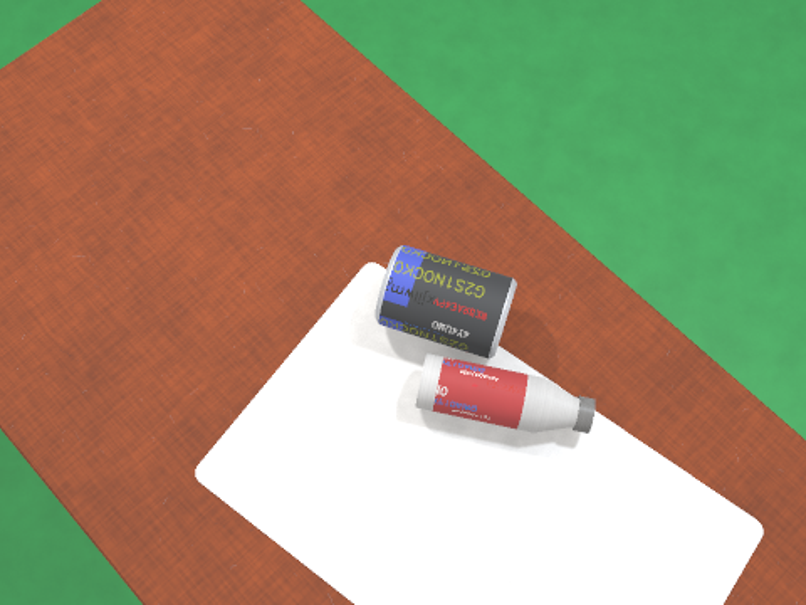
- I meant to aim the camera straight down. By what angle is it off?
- Approximately 23 deg.
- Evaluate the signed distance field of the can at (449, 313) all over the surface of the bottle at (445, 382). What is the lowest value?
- Approximately 7 mm.
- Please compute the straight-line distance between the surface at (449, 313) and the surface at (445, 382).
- Approximately 58 mm.
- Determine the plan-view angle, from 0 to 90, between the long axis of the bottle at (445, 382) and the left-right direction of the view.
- Approximately 12 deg.
